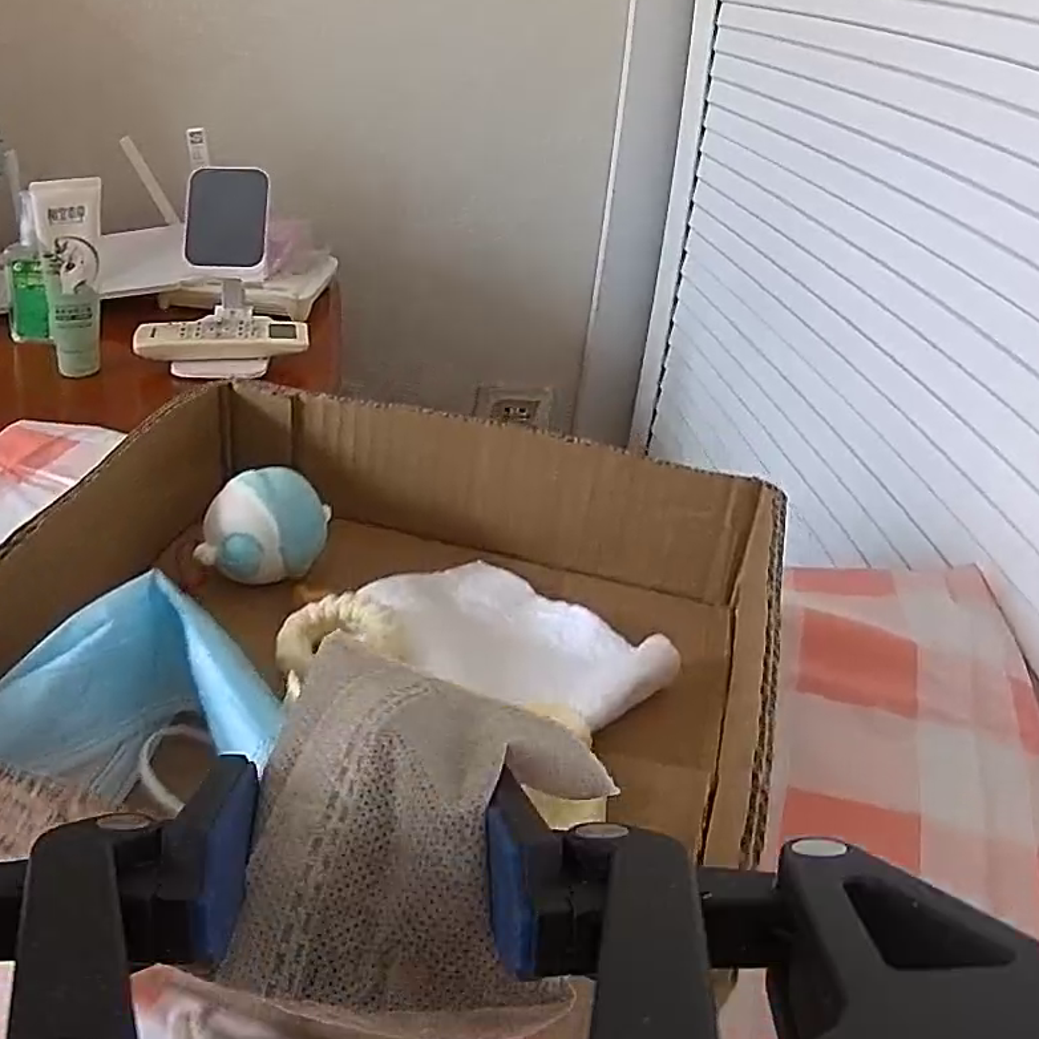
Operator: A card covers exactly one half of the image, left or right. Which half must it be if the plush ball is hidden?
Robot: left
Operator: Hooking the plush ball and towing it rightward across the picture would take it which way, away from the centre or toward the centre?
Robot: toward the centre
